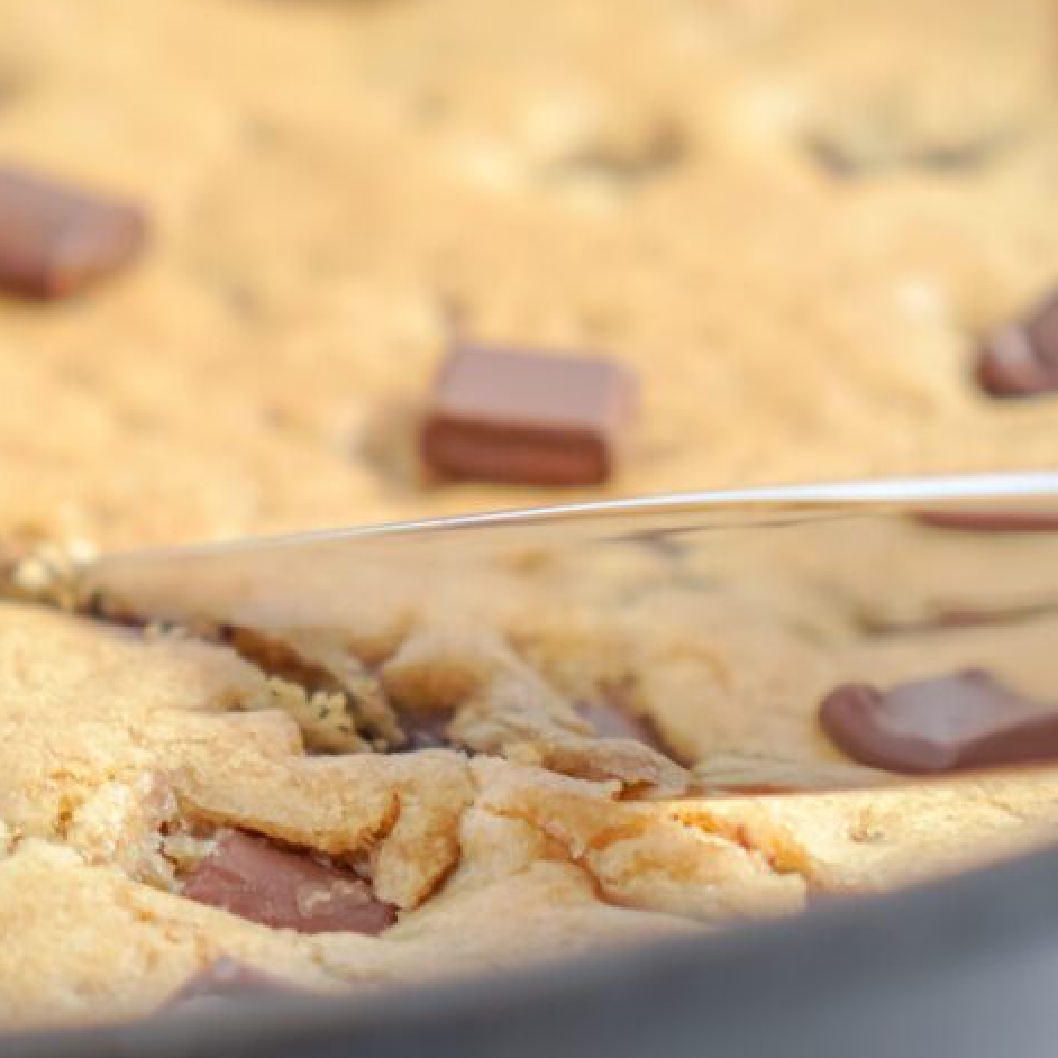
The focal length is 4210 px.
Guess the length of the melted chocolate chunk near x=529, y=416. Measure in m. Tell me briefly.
The longest visible dimension of the melted chocolate chunk near x=529, y=416 is 0.012 m.
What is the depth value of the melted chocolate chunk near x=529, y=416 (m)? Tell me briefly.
The melted chocolate chunk near x=529, y=416 sits 0.230 m from the camera.
